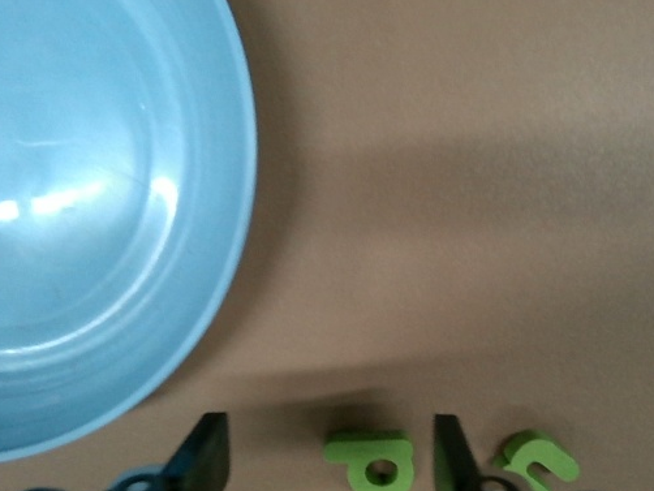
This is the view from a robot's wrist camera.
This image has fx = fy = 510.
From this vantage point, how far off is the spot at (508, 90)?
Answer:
approximately 170 mm
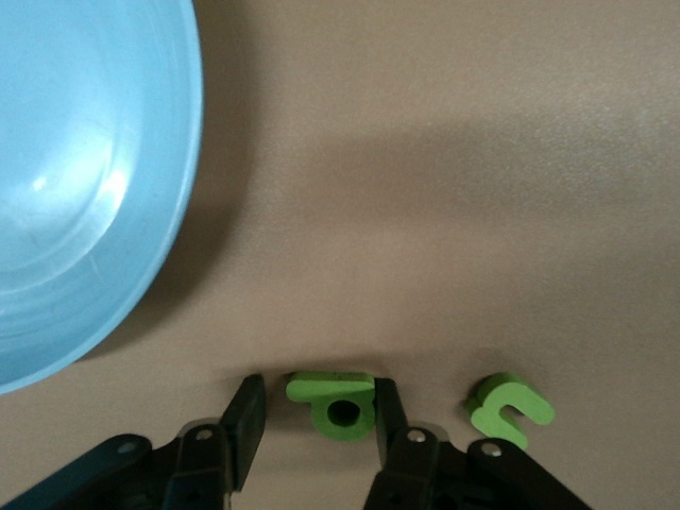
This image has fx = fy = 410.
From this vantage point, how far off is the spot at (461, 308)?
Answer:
approximately 148 mm
